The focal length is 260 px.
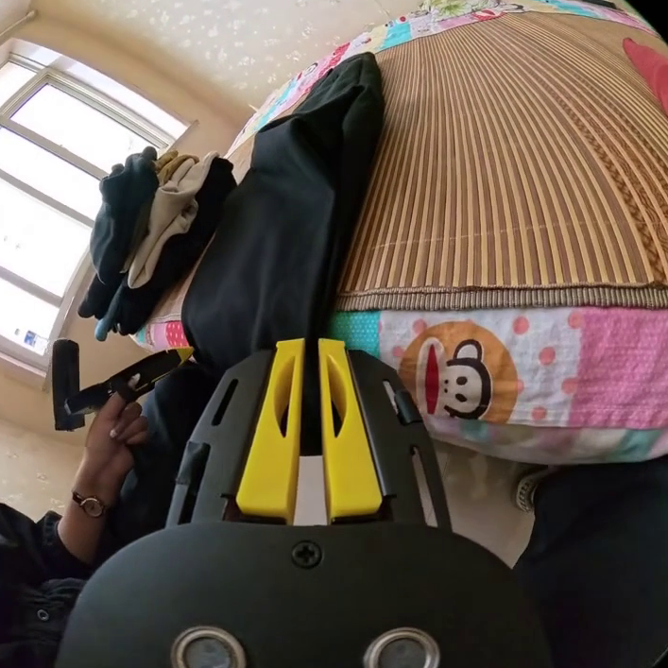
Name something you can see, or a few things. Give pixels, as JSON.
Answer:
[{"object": "patchwork quilt", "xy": [562, 370]}, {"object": "window", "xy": [13, 219]}, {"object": "pants", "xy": [287, 208]}]

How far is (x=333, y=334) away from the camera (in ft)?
0.66

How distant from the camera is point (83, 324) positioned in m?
1.06

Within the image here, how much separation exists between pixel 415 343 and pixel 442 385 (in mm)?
32

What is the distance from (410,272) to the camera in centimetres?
17.4

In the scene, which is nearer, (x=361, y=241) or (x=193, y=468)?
(x=193, y=468)

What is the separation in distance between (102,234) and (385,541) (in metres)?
0.64

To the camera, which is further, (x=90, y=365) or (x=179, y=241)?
(x=90, y=365)

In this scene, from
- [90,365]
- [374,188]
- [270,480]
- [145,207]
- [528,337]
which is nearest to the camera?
[270,480]

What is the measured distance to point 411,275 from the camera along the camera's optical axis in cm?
17.2

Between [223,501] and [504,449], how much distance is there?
0.19m

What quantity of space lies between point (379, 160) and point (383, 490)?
0.31m

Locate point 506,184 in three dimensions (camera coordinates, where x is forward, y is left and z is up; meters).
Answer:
(0.156, -0.129, 0.110)

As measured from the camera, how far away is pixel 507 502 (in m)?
0.51

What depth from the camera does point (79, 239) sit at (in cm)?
107.8

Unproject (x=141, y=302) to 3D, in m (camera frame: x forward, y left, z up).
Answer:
(0.583, 0.508, 0.091)

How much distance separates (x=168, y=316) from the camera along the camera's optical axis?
0.48 meters

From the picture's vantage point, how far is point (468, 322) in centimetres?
14.4
